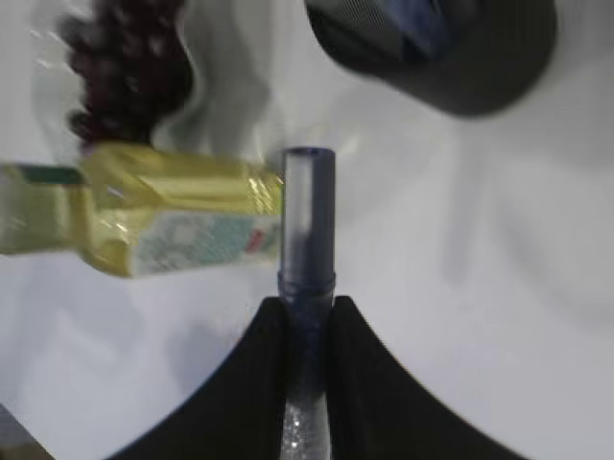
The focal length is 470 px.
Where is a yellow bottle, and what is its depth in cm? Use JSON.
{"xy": [144, 224], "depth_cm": 23.5}
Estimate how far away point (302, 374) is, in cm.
10.7
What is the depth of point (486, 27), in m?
0.167
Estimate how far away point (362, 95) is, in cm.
30.1
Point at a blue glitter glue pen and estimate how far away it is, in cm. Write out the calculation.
Position in the image: (307, 224)
Opposite edges: (283, 303), (332, 303)
Size in the image = 332 - 283 = 49 px
Physical size ≈ 1.1 cm
Depth = focal length * physical size / size in the image = 470 * 1.1 / 49 = 10.6 cm
